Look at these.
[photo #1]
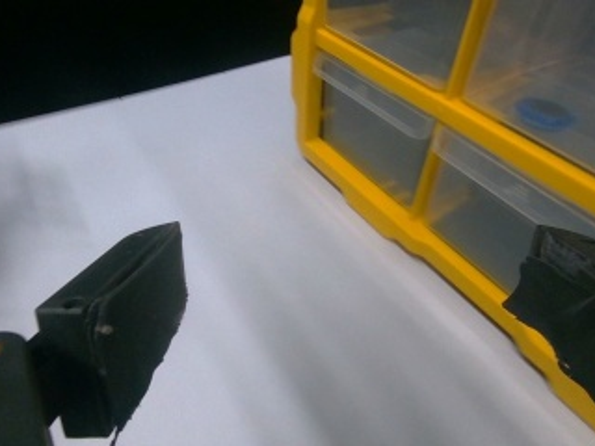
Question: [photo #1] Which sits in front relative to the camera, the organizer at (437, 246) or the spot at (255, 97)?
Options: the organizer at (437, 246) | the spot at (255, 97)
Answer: the organizer at (437, 246)

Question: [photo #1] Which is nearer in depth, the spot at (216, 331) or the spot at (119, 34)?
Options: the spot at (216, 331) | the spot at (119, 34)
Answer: the spot at (216, 331)

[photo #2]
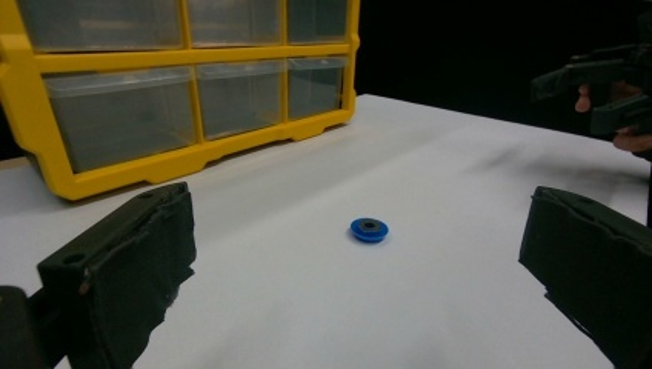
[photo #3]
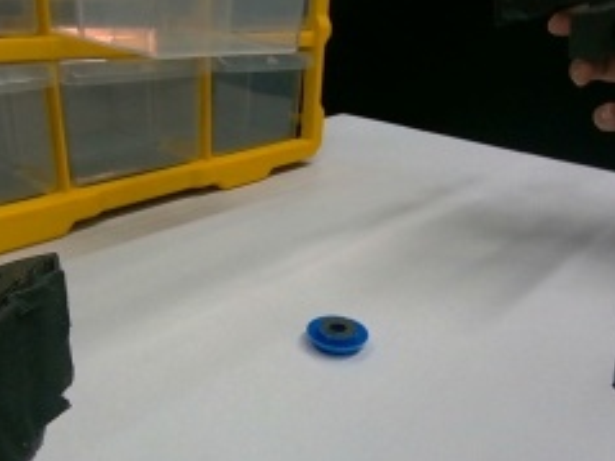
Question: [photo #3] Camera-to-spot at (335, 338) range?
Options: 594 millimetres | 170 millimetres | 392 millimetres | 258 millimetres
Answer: 258 millimetres

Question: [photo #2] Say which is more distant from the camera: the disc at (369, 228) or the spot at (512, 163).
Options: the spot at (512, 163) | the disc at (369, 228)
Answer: the spot at (512, 163)

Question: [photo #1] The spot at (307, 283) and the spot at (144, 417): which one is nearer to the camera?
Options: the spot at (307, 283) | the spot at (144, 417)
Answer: the spot at (144, 417)

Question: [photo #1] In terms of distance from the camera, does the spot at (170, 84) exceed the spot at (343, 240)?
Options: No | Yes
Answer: Yes

